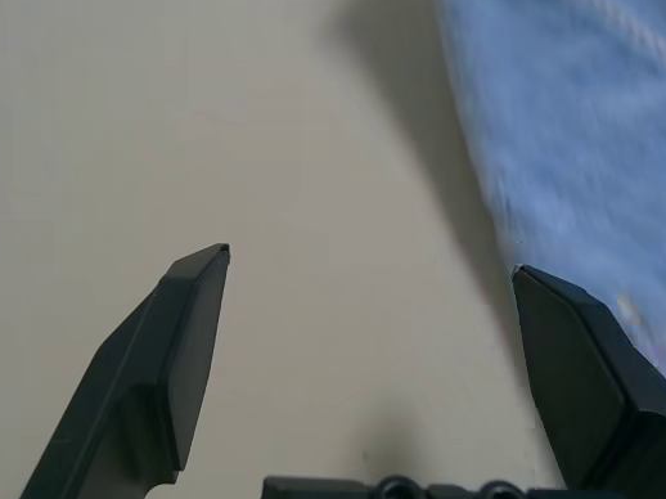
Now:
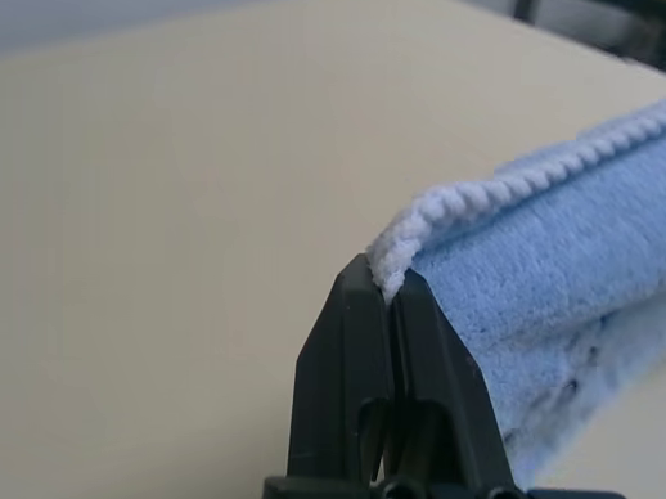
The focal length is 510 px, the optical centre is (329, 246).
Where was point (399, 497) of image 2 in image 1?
on the gripper
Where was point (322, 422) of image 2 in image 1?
on the gripper
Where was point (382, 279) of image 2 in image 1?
moved
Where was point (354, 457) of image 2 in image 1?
on the gripper
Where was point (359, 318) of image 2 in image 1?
on the gripper
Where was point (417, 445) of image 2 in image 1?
on the gripper
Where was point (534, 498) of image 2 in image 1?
on the gripper
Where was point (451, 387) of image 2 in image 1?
on the gripper
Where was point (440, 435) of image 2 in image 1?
on the gripper
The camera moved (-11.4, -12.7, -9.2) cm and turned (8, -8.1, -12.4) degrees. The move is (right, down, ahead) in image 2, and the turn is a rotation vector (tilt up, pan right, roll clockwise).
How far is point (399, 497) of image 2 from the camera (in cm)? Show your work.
In image 1: it moves with the camera, so can't triangulate
Estimated depth ≈ 6.2 cm
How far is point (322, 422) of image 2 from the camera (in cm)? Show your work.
In image 1: it moves with the camera, so can't triangulate
Estimated depth ≈ 7.8 cm
